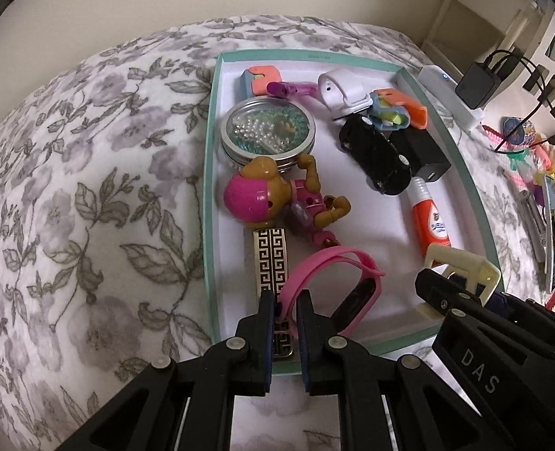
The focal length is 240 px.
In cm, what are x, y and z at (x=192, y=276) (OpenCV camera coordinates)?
(-5.9, 3.4, 15.6)

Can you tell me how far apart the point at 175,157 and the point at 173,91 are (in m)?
0.104

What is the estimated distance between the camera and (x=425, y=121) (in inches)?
6.79

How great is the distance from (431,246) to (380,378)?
0.110 meters

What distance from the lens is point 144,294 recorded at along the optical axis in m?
0.148

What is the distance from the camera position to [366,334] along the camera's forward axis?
5.75 inches

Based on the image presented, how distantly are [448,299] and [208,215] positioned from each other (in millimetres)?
149

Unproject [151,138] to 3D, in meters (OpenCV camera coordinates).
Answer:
(-0.121, -0.085, 0.198)

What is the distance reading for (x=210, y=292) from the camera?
129mm

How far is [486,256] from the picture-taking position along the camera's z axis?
0.155m

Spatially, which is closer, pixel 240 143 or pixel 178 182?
pixel 240 143

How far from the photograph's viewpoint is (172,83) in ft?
0.755

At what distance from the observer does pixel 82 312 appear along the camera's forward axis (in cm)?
13.7

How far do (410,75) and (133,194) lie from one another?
0.334 metres

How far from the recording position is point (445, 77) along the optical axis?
0.801ft

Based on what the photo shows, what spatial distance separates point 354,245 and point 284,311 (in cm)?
7.9

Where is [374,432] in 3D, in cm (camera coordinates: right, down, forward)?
(2.3, 4.9, 3.7)

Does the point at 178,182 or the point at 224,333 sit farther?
the point at 178,182

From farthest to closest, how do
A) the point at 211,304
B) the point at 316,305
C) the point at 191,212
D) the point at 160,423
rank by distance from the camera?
the point at 191,212, the point at 316,305, the point at 211,304, the point at 160,423

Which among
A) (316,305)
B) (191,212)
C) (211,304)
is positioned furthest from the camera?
(191,212)

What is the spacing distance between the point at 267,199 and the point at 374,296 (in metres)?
0.086

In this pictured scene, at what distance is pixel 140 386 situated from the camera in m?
0.051

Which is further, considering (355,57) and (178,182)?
(355,57)
